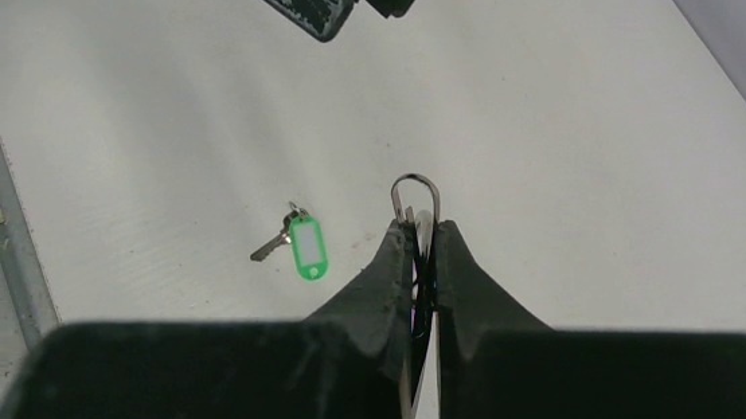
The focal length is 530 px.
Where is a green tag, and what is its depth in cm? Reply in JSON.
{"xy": [305, 234], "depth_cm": 38.5}
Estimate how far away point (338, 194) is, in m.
0.407
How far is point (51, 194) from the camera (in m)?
0.342
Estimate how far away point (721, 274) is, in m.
0.500
